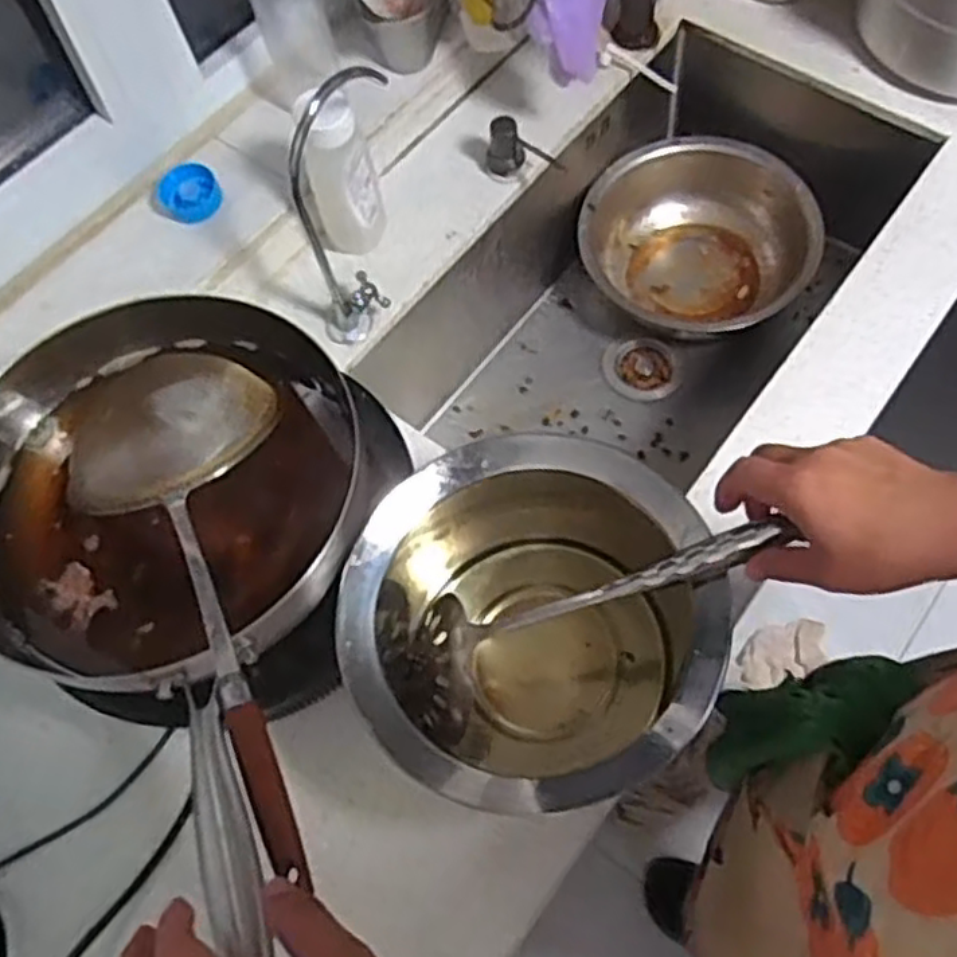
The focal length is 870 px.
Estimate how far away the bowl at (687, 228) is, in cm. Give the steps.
Edges: (576, 238), (826, 238)
Actual size ~ 33.1 cm
Size in the image = 826 - 576 = 250 px
Depth = focal length * actual size / size in the image = 870 * 33.1 / 250 = 115.2 cm
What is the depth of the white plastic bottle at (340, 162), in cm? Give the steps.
Edges: (330, 96), (365, 255)
Actual size ~ 16.3 cm
Size in the image = sqrt((365 - 330)**2 + (255 - 96)**2) = 163 px
Depth = focal length * actual size / size in the image = 870 * 16.3 / 163 = 87.0 cm
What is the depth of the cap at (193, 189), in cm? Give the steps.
Edges: (153, 192), (223, 192)
Actual size ~ 7.2 cm
Size in the image = 223 - 153 = 70 px
Depth = focal length * actual size / size in the image = 870 * 7.2 / 70 = 89.5 cm
